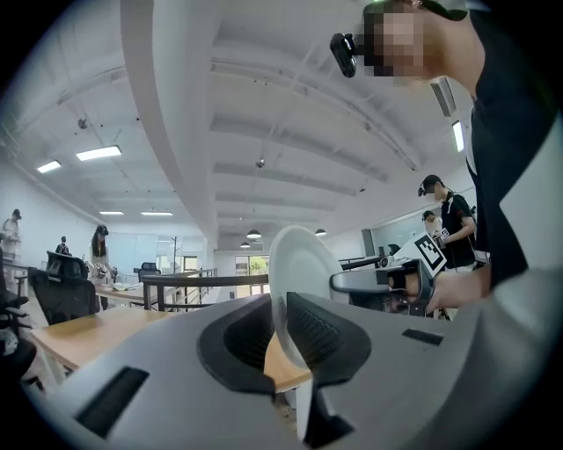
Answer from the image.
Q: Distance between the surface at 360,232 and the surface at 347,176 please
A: Looks like 9.0 feet.
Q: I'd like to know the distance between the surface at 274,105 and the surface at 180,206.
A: Looks like 16.6 feet.
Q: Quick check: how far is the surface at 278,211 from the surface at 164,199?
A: About 15.9 feet.
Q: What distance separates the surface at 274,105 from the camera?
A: Somewhere near 6.4 feet.
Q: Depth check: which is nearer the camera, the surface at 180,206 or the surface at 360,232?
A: The surface at 180,206 is nearer.
